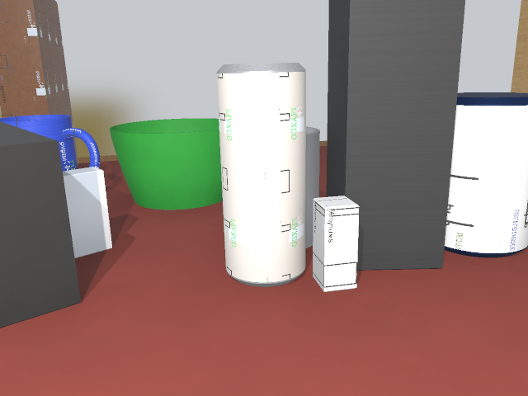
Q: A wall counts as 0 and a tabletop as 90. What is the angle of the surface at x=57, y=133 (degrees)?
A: 1 deg
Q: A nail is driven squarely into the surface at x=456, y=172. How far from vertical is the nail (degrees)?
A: 90 deg
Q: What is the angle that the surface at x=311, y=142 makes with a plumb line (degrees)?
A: 0 deg
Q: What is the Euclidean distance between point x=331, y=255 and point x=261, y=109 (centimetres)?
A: 9 centimeters
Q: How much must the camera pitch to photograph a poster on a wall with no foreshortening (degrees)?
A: 15 deg
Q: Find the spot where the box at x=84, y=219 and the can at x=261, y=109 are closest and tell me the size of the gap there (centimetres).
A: 10 centimeters
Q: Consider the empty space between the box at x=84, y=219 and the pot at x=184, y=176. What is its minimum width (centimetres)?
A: 8 centimeters
